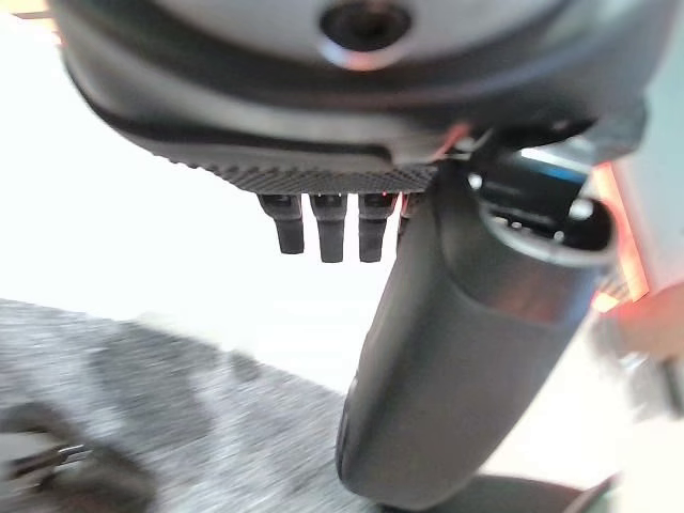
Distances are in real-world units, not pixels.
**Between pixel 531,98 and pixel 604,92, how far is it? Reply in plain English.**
approx 1.0 centimeters

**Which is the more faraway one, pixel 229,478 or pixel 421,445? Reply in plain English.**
That's pixel 229,478.

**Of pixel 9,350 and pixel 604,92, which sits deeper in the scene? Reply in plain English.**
Pixel 9,350.

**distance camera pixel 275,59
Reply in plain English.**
Its depth is about 4.4 centimeters.

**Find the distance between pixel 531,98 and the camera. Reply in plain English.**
Around 4.6 centimeters.

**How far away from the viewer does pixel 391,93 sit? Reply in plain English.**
Close to 4.8 centimeters.

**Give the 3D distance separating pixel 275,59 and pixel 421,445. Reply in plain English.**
It comes to 7.7 centimeters.

